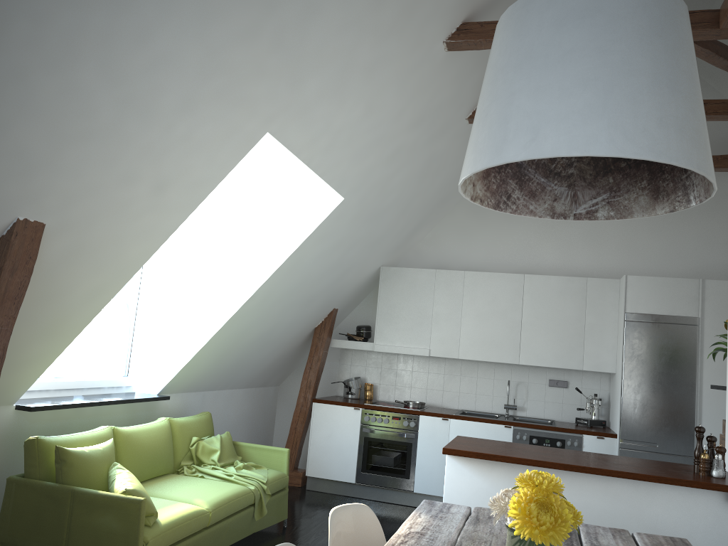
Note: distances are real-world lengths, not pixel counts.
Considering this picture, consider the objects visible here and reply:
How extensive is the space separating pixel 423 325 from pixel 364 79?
10.9 feet

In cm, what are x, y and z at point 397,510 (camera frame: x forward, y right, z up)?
(592, 32, -223)

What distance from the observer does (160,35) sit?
247cm

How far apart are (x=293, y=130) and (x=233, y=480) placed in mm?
2507

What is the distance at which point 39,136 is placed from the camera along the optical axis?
94.9 inches

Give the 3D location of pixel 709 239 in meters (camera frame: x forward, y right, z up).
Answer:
(6.37, 3.50, 0.33)

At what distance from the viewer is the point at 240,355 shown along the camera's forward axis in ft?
18.7

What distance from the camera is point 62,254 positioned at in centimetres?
299

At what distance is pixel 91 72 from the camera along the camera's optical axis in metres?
2.37

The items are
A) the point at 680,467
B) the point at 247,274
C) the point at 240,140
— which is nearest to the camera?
the point at 240,140

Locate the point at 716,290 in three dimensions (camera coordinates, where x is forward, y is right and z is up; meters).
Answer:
(5.62, 3.14, -0.16)

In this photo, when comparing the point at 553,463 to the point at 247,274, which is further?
the point at 247,274

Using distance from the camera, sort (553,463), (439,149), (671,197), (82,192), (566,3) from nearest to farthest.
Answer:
1. (566,3)
2. (671,197)
3. (82,192)
4. (553,463)
5. (439,149)

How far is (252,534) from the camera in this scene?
4.74 metres

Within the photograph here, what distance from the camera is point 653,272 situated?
6467 mm

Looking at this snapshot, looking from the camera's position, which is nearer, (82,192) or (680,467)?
(82,192)

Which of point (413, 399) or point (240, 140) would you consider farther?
point (413, 399)

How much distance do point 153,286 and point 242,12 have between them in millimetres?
3009

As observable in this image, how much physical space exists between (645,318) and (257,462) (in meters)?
3.64

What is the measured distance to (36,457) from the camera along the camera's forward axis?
3406mm

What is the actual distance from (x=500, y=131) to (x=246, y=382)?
17.1 feet

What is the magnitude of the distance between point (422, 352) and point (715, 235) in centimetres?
318

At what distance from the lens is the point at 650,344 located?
18.6ft
